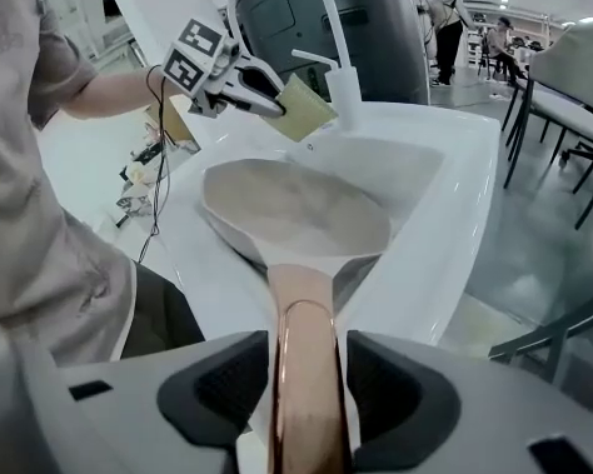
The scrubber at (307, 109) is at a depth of 261 mm.
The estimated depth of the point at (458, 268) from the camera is 109 mm.
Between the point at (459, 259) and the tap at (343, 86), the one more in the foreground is the point at (459, 259).
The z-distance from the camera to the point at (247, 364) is 80 mm.
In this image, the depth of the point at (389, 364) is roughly 63 mm.
